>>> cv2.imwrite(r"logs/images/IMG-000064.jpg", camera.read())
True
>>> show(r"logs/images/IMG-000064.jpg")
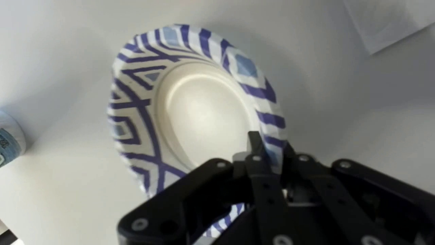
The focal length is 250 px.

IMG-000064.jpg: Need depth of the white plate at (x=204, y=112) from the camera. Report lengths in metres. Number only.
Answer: 0.202
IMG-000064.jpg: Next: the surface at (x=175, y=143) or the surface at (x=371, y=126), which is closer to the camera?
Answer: surface at (x=371, y=126)
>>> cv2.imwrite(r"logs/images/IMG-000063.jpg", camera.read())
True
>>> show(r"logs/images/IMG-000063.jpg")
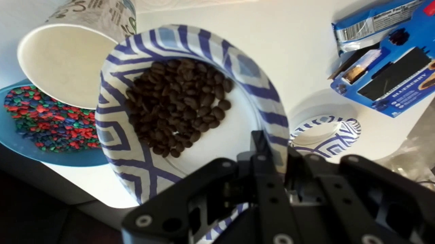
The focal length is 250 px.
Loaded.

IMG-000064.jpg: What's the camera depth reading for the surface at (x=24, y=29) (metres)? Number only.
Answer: 0.232
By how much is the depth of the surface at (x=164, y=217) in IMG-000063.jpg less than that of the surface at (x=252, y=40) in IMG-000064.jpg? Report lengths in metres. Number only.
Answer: 0.091
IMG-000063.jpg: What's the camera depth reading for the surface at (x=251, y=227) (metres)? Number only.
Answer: 0.084
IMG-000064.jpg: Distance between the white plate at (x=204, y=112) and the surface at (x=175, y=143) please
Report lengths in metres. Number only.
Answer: 0.041
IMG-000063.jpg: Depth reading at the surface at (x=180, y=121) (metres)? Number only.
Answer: 0.183
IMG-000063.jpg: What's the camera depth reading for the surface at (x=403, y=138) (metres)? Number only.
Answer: 0.556
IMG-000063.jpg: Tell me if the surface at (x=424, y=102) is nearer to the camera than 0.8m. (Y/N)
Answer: Y
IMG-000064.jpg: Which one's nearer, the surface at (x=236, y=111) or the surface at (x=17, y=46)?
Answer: surface at (x=236, y=111)
